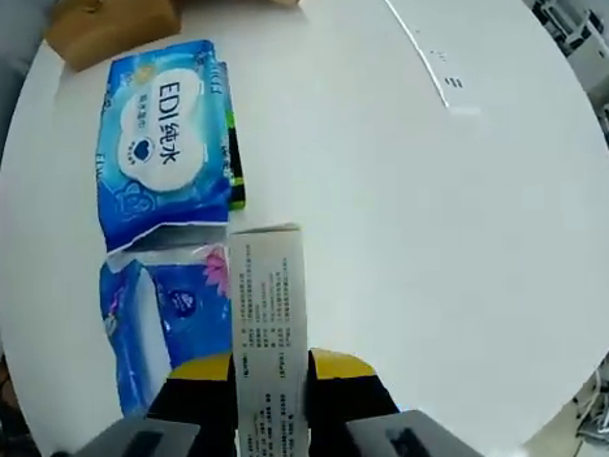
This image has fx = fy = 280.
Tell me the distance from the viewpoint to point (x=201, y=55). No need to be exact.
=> 7 in
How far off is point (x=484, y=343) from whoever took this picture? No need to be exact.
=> 8 in
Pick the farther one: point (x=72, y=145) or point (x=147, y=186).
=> point (x=72, y=145)
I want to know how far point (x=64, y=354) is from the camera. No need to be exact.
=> 7 in
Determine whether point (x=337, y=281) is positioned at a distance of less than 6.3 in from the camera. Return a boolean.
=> false
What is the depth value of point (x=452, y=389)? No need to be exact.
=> 8 in
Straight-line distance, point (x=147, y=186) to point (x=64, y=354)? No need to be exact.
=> 8 in
